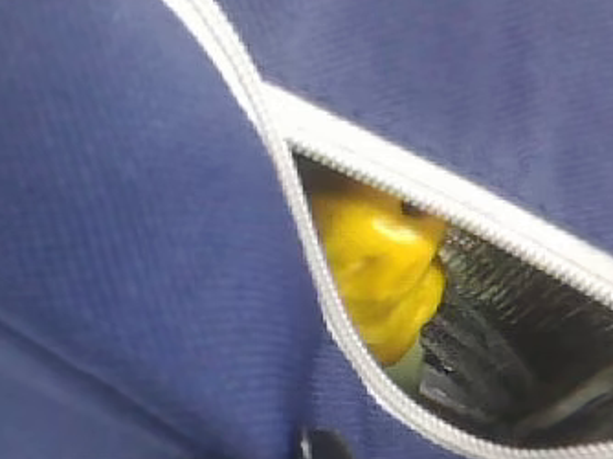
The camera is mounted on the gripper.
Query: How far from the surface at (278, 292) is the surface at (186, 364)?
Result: Approximately 15 millimetres
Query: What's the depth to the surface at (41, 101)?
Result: Approximately 90 millimetres
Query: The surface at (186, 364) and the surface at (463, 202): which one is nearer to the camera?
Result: The surface at (186, 364)
